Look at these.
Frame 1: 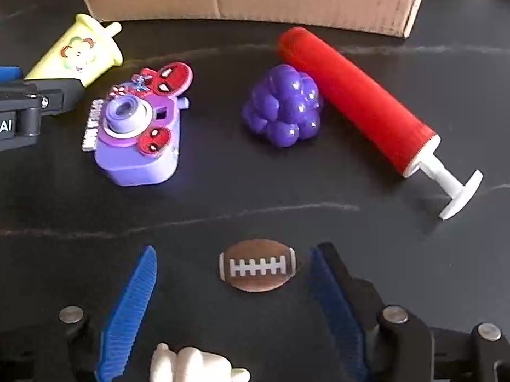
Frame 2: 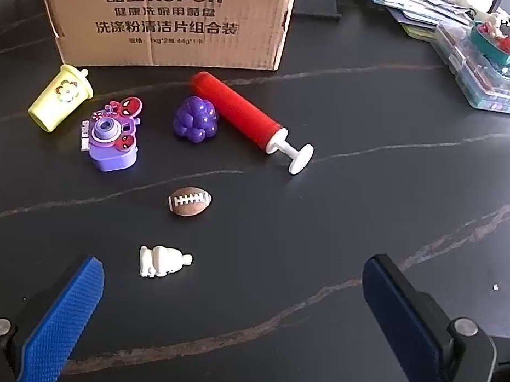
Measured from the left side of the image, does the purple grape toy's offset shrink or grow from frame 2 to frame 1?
Grow.
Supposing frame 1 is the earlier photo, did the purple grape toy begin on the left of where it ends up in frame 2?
No.
